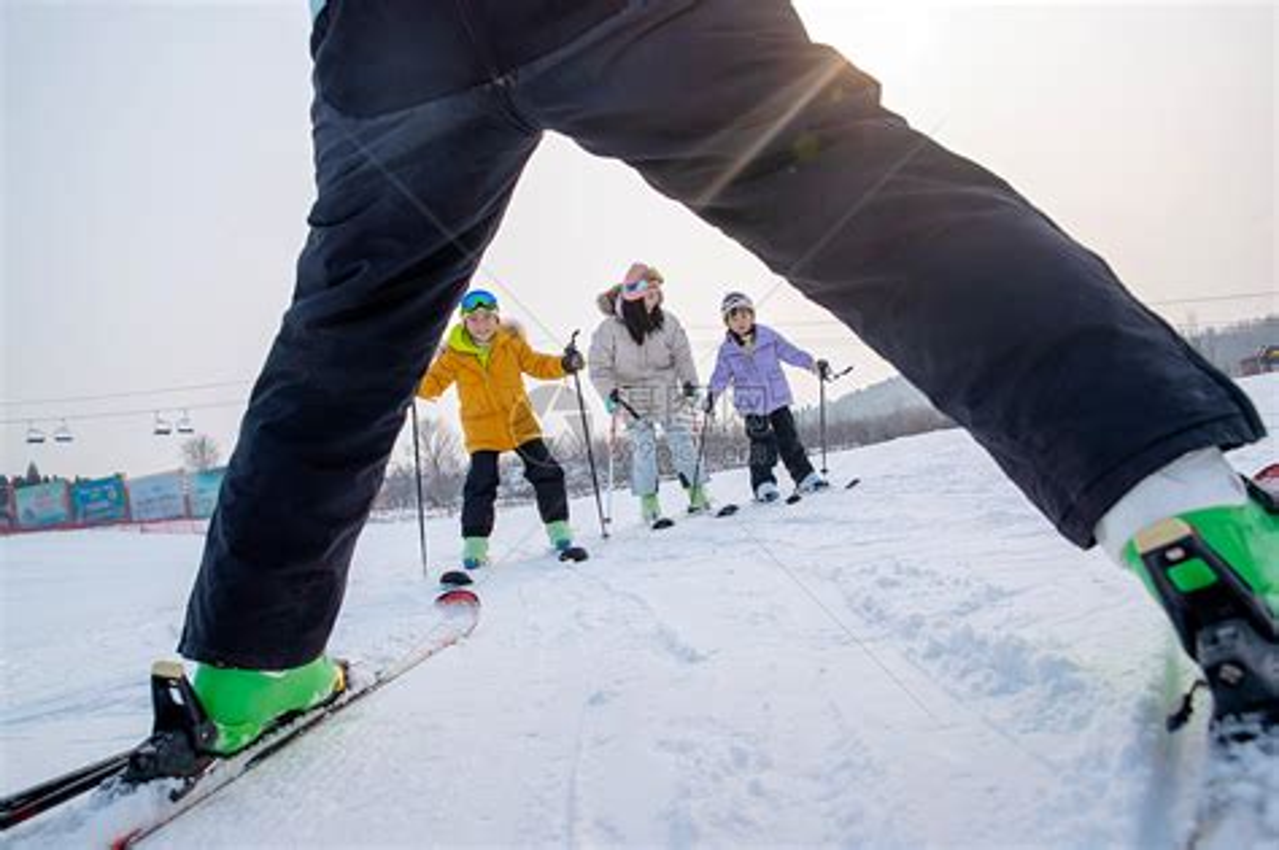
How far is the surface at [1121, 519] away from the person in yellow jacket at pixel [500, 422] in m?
roughly 3.20m
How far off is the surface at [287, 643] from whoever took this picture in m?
roughly 1.58m
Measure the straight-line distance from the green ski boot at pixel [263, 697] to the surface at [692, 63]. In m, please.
roughly 1.32m
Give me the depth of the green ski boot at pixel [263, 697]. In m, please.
roughly 1.59m
